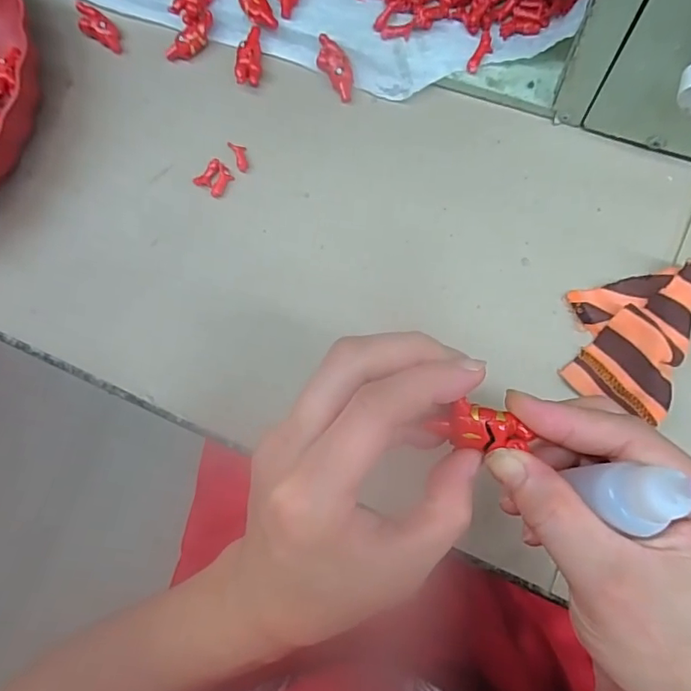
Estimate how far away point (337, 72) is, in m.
0.345
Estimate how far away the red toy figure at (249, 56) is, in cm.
36.2
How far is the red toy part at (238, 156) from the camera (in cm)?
35.3
